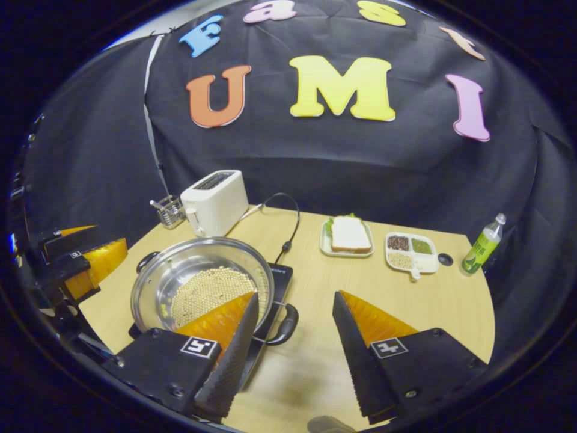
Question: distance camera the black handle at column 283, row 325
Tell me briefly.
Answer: Estimated at 0.220 m.

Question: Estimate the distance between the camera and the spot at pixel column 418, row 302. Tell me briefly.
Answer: 0.317 m, roughly.

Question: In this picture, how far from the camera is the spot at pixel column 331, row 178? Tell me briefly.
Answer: Looks like 0.664 m.

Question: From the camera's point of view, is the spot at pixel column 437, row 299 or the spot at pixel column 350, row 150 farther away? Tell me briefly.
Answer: The spot at pixel column 350, row 150 sits farther back.

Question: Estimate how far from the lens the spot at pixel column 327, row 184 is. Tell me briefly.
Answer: About 0.679 m from the camera.

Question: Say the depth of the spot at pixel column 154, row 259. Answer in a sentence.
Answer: The camera is 0.290 m from the spot at pixel column 154, row 259.

